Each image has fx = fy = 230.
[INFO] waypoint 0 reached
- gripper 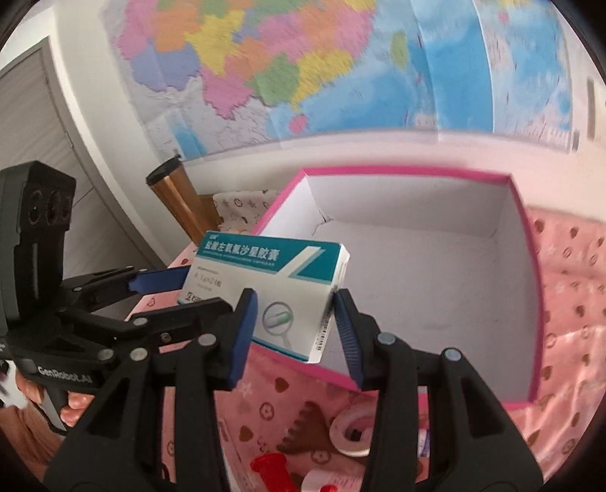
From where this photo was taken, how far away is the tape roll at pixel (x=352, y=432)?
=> The camera is 15.0 cm from the tape roll at pixel (x=352, y=432).
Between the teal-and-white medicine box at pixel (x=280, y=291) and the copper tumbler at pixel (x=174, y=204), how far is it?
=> Looks like 38.4 cm.
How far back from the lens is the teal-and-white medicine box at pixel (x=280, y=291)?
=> That's 12.4 cm.
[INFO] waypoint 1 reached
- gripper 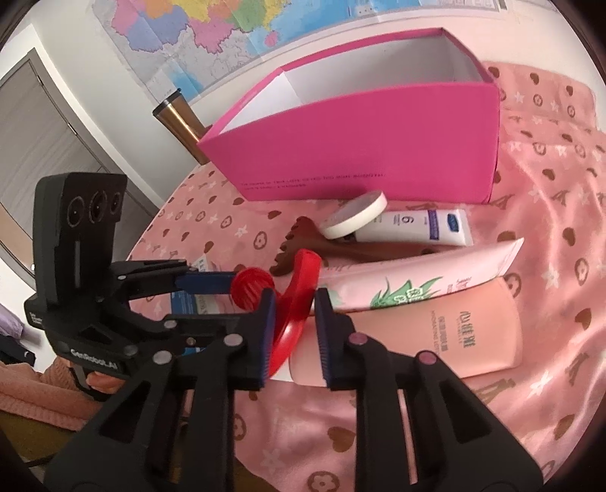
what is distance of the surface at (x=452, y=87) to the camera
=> I'd estimate 8.9 cm.
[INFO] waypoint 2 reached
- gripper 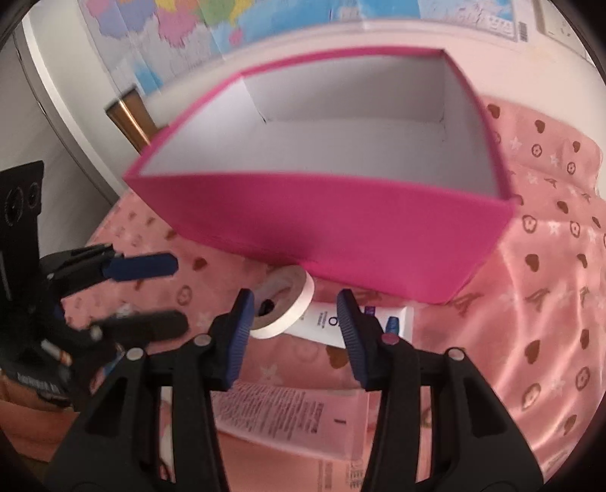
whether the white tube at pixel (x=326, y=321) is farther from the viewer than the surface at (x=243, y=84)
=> no
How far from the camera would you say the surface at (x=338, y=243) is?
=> Depth: 11.9 cm.
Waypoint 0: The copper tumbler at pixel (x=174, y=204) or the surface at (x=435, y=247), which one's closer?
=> It's the surface at (x=435, y=247).
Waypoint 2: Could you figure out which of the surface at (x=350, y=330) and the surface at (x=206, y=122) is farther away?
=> My answer is the surface at (x=206, y=122).
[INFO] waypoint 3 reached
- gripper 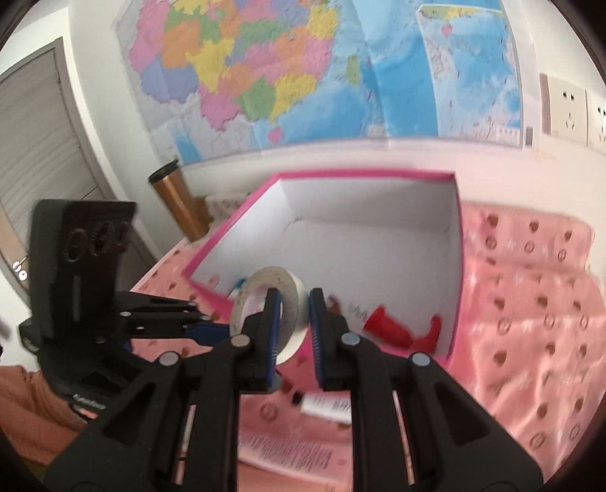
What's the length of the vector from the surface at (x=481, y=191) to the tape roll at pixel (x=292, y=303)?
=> It comes to 32.4 cm.
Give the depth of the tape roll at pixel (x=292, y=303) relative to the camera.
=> That's 11.6 cm.
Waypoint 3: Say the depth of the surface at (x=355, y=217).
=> The camera is 37.8 cm from the surface at (x=355, y=217).
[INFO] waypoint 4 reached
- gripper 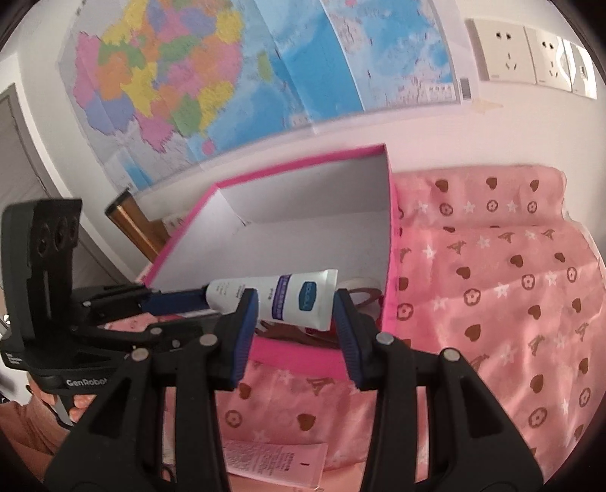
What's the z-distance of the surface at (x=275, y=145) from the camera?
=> I'd estimate 34.2 cm.
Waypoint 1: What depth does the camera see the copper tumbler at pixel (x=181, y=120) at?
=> It's roughly 43.5 cm from the lens.
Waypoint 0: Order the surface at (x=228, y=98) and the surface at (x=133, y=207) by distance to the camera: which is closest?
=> Should be the surface at (x=228, y=98).
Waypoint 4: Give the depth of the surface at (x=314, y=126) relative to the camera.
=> Roughly 30.0 cm.
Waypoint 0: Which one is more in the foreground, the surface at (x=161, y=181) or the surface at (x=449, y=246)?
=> The surface at (x=449, y=246) sits closer.
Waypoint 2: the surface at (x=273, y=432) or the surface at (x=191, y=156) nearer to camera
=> Going with the surface at (x=273, y=432).
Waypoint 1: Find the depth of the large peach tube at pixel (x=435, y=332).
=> It's roughly 10.2 cm from the lens.
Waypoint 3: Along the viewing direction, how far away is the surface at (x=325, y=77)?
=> About 27.6 cm from the camera.
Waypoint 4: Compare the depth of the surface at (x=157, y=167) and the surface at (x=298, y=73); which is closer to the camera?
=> The surface at (x=298, y=73).
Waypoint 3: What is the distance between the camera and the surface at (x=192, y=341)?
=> The surface at (x=192, y=341) sits about 30.1 cm away.
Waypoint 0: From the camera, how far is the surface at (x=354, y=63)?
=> The camera is 21.6 cm from the surface at (x=354, y=63).
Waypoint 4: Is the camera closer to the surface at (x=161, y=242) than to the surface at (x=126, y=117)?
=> no
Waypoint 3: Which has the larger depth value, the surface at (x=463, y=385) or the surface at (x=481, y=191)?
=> That would be the surface at (x=481, y=191).
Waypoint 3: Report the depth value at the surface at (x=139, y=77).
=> 45.1 cm from the camera.
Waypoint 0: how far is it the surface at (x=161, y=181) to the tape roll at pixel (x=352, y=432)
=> They're about 46.9 cm apart.
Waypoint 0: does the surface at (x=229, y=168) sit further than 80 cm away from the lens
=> no
